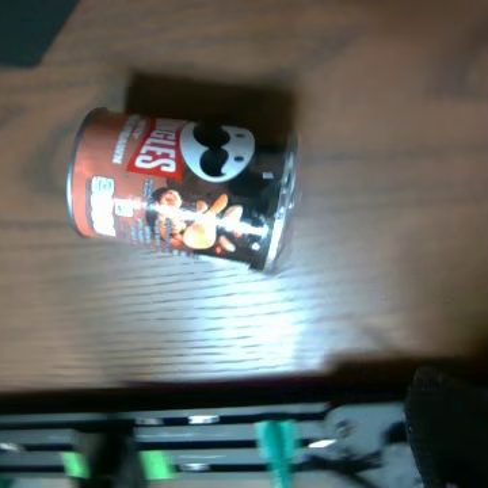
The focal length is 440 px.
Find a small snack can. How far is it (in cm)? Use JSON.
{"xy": [180, 185], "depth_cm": 19.5}
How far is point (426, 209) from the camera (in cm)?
24.2
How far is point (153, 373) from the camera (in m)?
0.309
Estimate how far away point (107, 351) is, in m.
0.311
